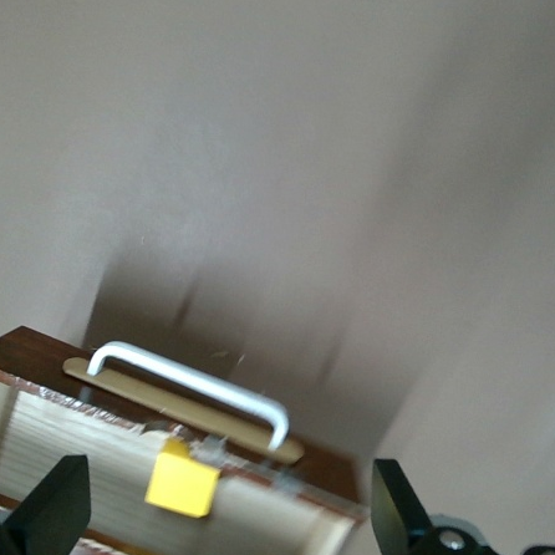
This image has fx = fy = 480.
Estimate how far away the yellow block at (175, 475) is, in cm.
38.9
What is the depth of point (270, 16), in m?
0.445
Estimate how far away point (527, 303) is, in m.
0.499
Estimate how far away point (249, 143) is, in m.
0.477
